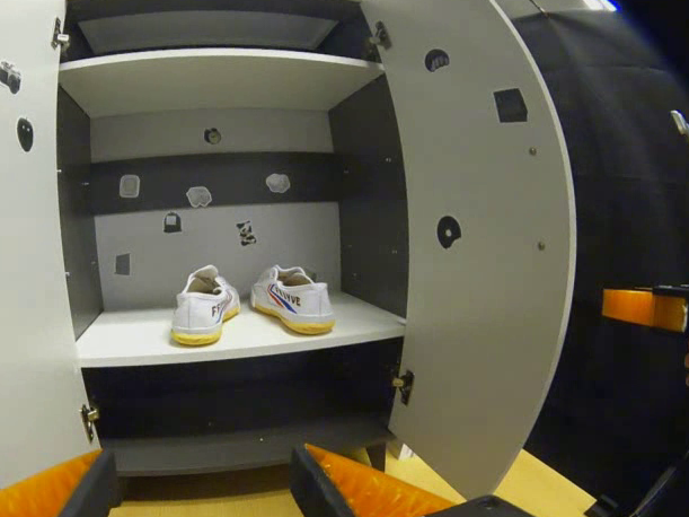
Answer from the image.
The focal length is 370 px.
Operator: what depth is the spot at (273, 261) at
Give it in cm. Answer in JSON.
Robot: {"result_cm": 72.8}
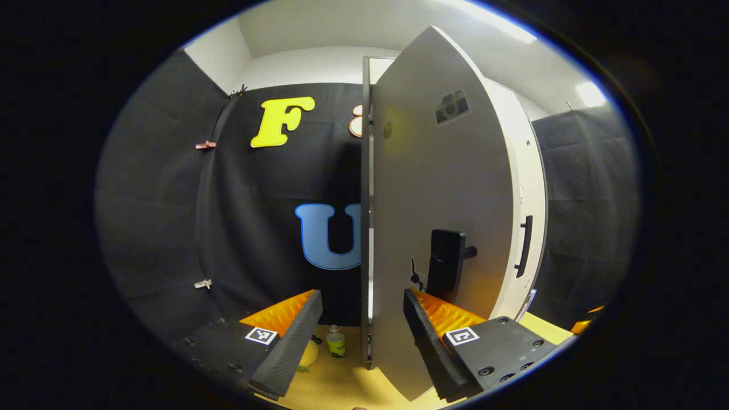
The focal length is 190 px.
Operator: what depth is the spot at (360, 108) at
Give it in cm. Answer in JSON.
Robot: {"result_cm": 73.9}
